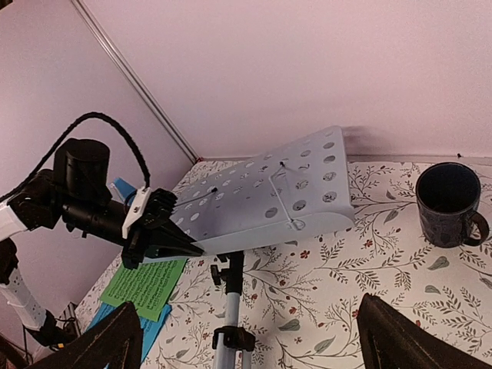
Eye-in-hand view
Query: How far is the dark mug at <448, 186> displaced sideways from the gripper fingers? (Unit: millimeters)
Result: Looks like 281 millimeters right.
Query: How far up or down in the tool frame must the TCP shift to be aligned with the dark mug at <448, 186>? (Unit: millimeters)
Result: The gripper should go 41 millimeters down.
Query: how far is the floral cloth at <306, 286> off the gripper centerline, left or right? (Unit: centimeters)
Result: Estimate: 9.0 centimeters right.
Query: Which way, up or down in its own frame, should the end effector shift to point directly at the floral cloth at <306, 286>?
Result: Move the gripper down.
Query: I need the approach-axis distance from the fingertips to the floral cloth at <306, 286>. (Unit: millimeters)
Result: 208 millimeters forward.
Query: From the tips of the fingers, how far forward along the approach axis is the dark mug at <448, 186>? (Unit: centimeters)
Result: That'd be 19.8 centimeters.
